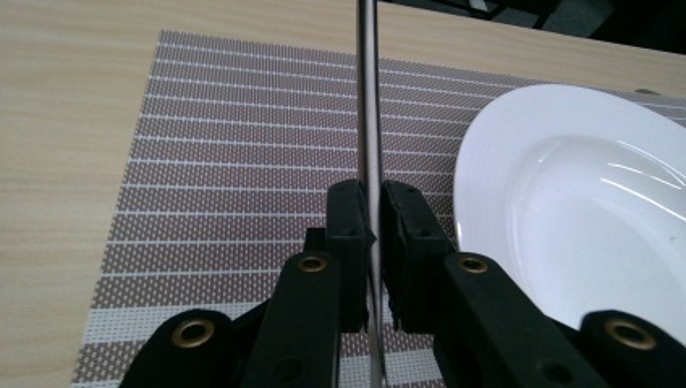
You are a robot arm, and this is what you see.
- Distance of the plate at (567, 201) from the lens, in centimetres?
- 18.9 cm.
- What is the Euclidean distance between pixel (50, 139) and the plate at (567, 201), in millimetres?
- 250 mm
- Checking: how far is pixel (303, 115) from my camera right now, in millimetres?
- Pixel (303, 115) sits about 186 mm away.
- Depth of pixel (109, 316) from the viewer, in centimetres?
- Roughly 12.0 cm.
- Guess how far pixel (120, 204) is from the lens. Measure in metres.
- Around 0.140 m.
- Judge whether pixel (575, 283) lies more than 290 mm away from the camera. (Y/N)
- N
